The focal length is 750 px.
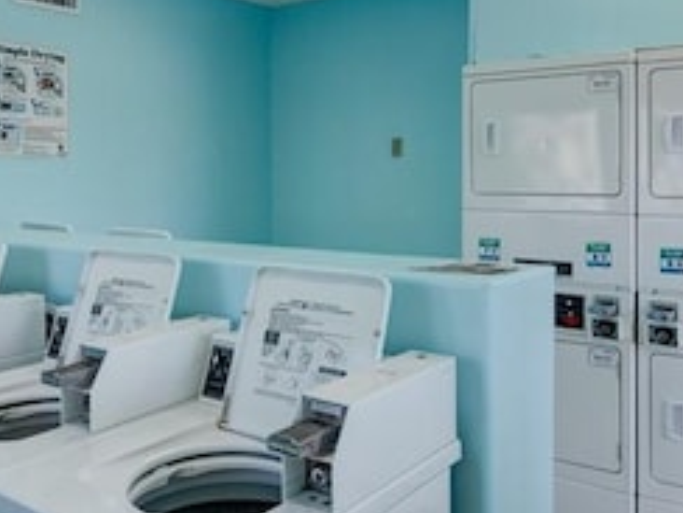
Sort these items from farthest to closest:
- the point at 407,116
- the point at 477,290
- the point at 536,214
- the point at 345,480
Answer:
the point at 407,116 > the point at 536,214 > the point at 477,290 > the point at 345,480

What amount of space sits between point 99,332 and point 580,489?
1874 millimetres

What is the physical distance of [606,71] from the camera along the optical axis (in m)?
2.73

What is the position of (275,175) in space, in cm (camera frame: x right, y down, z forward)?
(-47, -60, 536)

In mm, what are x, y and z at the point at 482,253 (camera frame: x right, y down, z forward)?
(579, -24, 3087)

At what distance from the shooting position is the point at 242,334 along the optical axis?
1.86 meters

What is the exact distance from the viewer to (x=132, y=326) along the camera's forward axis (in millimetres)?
2149

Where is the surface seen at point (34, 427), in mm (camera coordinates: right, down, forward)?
(-832, 453, 2105)

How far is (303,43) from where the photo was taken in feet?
16.8

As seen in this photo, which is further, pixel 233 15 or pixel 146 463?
pixel 233 15

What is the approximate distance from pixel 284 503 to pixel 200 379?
710 mm

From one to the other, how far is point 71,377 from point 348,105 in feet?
11.3

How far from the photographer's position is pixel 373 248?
494 centimetres

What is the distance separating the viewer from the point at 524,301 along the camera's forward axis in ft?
5.89

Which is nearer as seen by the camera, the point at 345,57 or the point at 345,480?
the point at 345,480

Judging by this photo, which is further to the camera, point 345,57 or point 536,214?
point 345,57

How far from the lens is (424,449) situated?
157 cm

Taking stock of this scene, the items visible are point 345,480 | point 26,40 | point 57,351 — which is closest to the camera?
point 345,480

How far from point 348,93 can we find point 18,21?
2062 millimetres

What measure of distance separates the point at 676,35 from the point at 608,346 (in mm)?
1206

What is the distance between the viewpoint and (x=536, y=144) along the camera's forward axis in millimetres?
2922

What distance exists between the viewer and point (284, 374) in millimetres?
1757

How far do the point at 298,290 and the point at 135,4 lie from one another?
315cm
